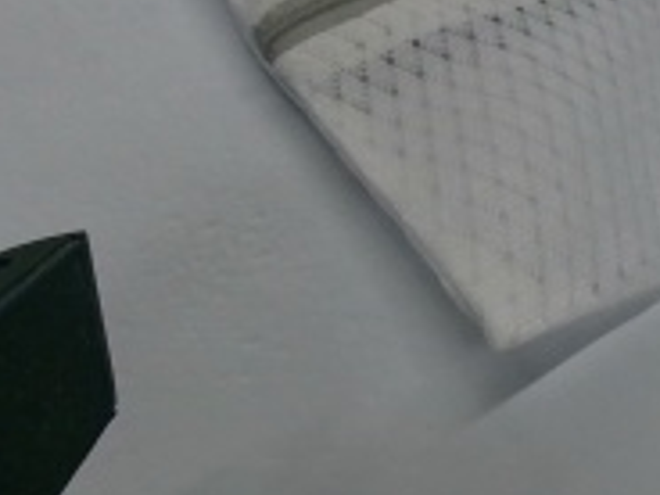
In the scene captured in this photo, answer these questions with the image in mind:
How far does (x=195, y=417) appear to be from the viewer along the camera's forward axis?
0.13m

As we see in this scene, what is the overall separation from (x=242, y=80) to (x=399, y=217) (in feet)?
0.17

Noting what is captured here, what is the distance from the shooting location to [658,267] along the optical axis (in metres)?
0.14

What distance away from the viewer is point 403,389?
0.13 meters

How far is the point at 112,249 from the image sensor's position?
0.500ft

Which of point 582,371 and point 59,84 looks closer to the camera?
point 582,371

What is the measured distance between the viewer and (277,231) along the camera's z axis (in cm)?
15.3

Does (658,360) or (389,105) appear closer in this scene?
(658,360)

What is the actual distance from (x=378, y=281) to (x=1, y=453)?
0.08 meters

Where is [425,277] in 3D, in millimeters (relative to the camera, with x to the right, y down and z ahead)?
(18, 6, 147)

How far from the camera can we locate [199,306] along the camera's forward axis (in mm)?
145

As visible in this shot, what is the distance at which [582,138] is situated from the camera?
161 mm

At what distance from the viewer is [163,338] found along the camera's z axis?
0.465ft

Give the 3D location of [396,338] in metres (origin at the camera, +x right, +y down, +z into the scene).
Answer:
(0.012, 0.017, 0.140)

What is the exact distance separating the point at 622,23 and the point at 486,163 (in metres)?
0.05

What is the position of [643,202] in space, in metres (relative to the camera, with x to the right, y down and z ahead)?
(0.063, -0.009, 0.152)

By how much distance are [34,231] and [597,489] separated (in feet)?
0.37

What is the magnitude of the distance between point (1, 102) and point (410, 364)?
10.4 cm

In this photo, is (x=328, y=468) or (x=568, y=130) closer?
(x=328, y=468)

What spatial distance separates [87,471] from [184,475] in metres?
0.02

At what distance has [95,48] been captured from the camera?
0.597ft
